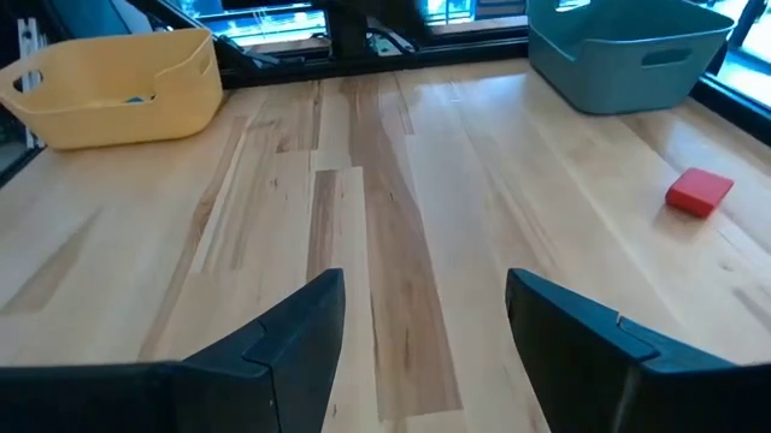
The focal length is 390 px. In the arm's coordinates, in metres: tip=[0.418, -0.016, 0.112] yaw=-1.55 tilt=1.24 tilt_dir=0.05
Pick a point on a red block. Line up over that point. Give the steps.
Red block: at (696, 191)
Spot straight below the gripper: below the image
Gap right in the image ≈ 0.201 m
Gap up in the image ≈ 0.156 m
Image right, in the arm's axes = (cos(yaw), sin(yaw)) = (cos(-1.55), sin(-1.55)) = (0.021, -1.000)
Image up, in the arm's axes = (-sin(yaw), cos(yaw)) = (1.000, 0.021)
Move = gap right × image right + gap up × image up = 0.201 × (0.021, -1.000) + 0.156 × (1.000, 0.021) = (0.160, -0.198) m
Goal = tip + move = (0.418, -0.016) + (0.160, -0.198) = (0.578, -0.214) m
Length of the move = √(0.160² + (-0.198)²) = 0.255 m
Lined up before moving (within 0.02 m)? 0.255 ≥ 0.02, so no
